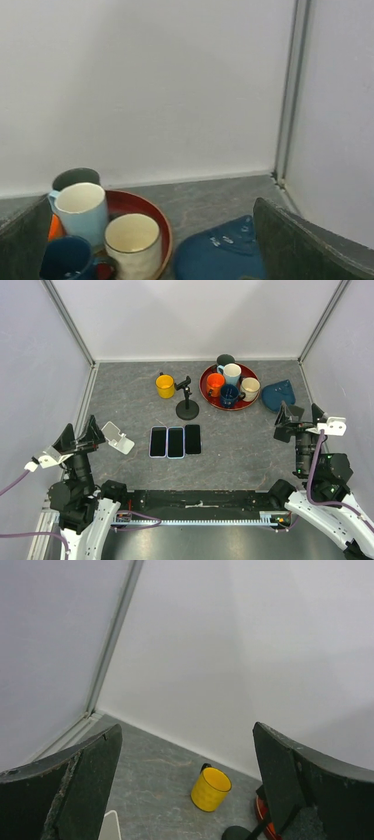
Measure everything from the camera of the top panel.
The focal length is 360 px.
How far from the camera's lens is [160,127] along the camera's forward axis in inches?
30.71

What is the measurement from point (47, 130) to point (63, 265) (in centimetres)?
31.3

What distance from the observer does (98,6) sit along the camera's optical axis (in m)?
0.646

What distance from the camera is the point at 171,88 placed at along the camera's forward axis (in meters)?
0.742

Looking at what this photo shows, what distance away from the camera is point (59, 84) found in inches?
27.61

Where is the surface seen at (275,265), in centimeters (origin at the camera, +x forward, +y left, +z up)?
(12.2, -3.0, -4.2)

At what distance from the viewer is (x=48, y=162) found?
77.9cm

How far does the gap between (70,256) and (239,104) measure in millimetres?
460

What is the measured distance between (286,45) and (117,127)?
384 millimetres

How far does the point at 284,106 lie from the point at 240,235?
309 mm

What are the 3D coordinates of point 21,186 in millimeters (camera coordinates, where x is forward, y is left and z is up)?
(796, 385, -107)

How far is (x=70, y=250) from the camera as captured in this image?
1.766 ft

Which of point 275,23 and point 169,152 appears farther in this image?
point 169,152

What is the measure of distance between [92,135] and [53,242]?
291mm

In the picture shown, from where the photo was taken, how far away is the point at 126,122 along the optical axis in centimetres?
76.2

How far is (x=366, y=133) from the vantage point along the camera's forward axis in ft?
1.780

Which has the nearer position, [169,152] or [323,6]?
[323,6]

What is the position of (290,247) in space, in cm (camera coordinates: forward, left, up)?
(10.8, -3.1, -3.2)

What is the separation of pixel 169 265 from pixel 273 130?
39.4cm

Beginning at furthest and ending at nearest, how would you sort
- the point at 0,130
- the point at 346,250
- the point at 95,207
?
the point at 0,130
the point at 95,207
the point at 346,250

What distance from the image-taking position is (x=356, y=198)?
0.576 metres

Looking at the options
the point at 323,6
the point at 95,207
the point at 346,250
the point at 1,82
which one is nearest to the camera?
the point at 346,250

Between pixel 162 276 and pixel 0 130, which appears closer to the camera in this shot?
pixel 162 276
